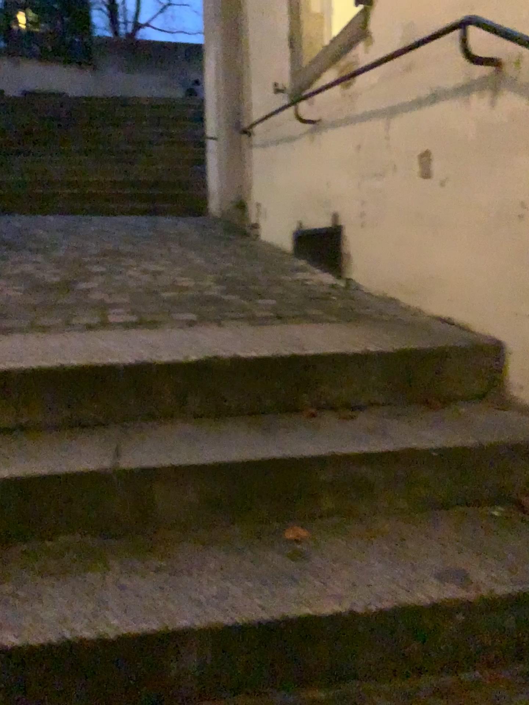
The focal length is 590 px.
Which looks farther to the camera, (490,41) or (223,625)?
(490,41)

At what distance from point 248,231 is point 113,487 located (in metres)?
3.30

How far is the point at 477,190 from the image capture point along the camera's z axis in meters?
1.67

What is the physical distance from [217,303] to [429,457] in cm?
104

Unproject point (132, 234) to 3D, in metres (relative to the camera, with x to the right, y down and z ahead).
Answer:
(-0.93, -0.79, 4.20)

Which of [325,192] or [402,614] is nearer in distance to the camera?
[402,614]

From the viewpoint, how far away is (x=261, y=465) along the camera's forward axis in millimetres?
1308

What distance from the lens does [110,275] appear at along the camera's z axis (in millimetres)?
2676

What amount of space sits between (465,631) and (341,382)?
0.70 m

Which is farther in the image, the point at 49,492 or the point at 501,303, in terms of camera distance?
the point at 501,303

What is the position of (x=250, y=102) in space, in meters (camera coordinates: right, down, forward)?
(-0.09, -1.77, 4.30)

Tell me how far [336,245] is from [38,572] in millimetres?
2049

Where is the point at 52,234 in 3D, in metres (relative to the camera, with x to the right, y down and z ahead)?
(-1.49, -0.78, 4.15)

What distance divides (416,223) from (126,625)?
157 cm

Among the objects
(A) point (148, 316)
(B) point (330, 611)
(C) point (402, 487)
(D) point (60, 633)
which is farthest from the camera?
(A) point (148, 316)

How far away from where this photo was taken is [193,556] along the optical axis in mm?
1172

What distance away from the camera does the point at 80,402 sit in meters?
1.47

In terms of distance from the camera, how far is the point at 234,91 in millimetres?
4695

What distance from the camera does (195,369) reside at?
1.53m

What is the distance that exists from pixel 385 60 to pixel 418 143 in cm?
44

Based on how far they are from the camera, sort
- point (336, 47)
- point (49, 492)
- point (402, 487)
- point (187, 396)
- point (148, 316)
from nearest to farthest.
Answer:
point (49, 492), point (402, 487), point (187, 396), point (148, 316), point (336, 47)

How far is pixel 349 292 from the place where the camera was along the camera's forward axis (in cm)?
244

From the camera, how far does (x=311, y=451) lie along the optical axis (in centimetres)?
131
